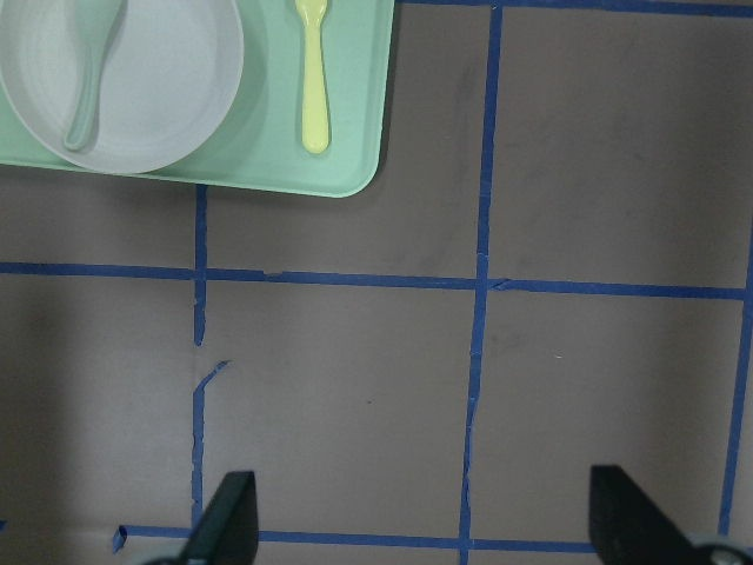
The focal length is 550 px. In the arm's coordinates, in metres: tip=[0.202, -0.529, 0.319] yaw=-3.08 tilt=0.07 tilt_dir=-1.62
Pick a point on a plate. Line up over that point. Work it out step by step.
Plate: at (173, 65)
Spot straight below the gripper: (393, 339)
Error right in the image ≈ -0.179 m
Error up in the image ≈ 0.234 m
Image right, in the arm's axes = (cos(yaw), sin(yaw)) = (cos(-3.08), sin(-3.08)) = (-0.998, -0.062)
Image up, in the arm's axes = (-sin(yaw), cos(yaw)) = (0.062, -0.998)
Move = error right * image right + error up * image up = -0.179 * (-0.998, -0.062) + 0.234 * (0.062, -0.998) = (0.193, -0.222) m
Goal = tip + move = (0.202, -0.529) + (0.193, -0.222) = (0.395, -0.751) m
Length of the move = sqrt(0.193^2 + (-0.222)^2) = 0.294 m
Already lined up (within 0.02 m)? 0.294 >= 0.02, so no
